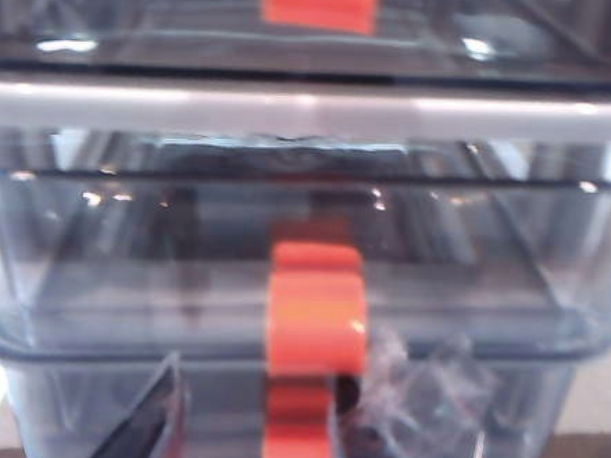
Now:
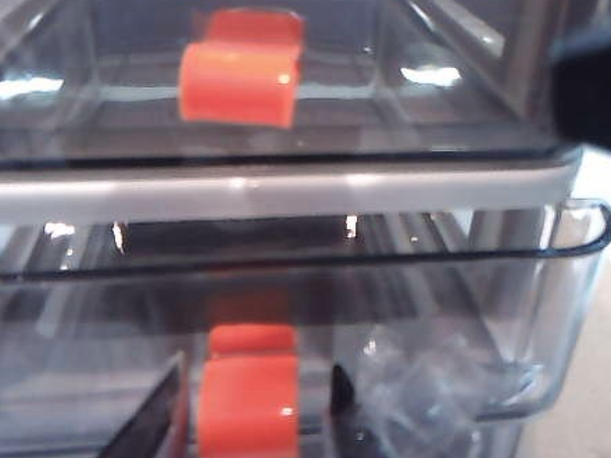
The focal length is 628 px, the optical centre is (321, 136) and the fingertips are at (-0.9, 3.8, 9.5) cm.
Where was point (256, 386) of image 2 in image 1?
[323, 301]
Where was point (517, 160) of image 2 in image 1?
[585, 93]
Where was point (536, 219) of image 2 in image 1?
[600, 159]
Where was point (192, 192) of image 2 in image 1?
[260, 104]
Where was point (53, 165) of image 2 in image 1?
[127, 71]
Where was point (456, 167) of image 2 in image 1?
[523, 97]
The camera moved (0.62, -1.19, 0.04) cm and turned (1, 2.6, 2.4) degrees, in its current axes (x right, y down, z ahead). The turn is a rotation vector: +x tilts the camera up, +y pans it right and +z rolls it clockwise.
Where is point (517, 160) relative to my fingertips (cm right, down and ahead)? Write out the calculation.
Same point in image 1: (585, 93)
Lens distortion: small
Corrected for the turn = (585, 93) rotated by (-1, -2.6, -2.4) degrees = (550, 94)
Parallax in y = 94 − 160 = -66 px
Pixels from centre = 94 − 136 = -42 px
Depth = (focal length × move down − pixels from centre × move ahead) / parallax = (628 × (-1.19) − (-42) × 0.04) / (-66) = (-747.32 − (-1.68)) / (-66) = -745.64 / (-66) = 11.3 cm
Right of the camera = (x − centre x) × depth / focal length = (517 − 321) × 11.3 / 628 = 3.5 cm
Down from the camera = (y − centre y) × depth / focal length = (160 − 136) × 11.3 / 628 = 0.4 cm
From the fingertips = (right, down, depth) − fingertips = (3.5, 0.4, 11.3) − (-0.9, 3.8, 9.5) = (4.4, -3.4, 1.8) cm
Between the fingers? no
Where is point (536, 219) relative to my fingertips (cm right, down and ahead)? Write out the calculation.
Same point in image 1: (600, 159)
Lens distortion: small
Corrected for the turn = (600, 159) rotated by (-1, -2.6, -2.4) degrees = (568, 159)
Parallax in y = 159 − 219 = -60 px
Pixels from centre = 159 − 136 = 23 px
Depth = (focal length × move down − pixels from centre × move ahead) / parallax = (628 × (-1.19) − 23 × 0.04) / (-60) = (-747.32 − 0.92) / (-60) = -748.24 / (-60) = 12.5 cm
Right of the camera = (x − centre x) × depth / focal length = (536 − 321) × 12.5 / 628 = 4.3 cm
Down from the camera = (y − centre y) × depth / focal length = (219 − 136) × 12.5 / 628 = 1.7 cm
From the fingertips = (right, down, depth) − fingertips = (4.3, 1.7, 12.5) − (-0.9, 3.8, 9.5) = (5.2, -2.1, 3.0) cm
Between the fingers? no
